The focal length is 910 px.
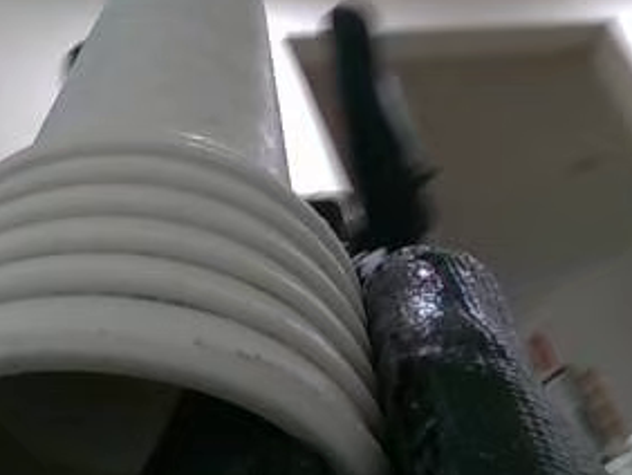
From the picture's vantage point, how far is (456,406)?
64 millimetres

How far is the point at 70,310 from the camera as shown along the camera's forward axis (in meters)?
0.060

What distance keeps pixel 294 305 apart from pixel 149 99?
0.118 ft

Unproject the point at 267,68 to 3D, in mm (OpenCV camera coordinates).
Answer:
(-6, -23, 121)

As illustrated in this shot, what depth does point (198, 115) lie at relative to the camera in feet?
0.310

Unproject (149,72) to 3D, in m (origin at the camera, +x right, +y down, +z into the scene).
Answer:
(-0.019, -0.018, 0.101)

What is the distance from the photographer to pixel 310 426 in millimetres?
62

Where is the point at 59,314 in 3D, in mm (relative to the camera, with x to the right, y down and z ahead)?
(-17, 5, 59)

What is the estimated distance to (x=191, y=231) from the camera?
0.069 metres

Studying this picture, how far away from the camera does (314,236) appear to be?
0.260 feet

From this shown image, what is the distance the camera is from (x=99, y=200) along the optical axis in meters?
0.070

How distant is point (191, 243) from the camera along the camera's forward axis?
0.067 meters

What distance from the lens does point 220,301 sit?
0.209ft
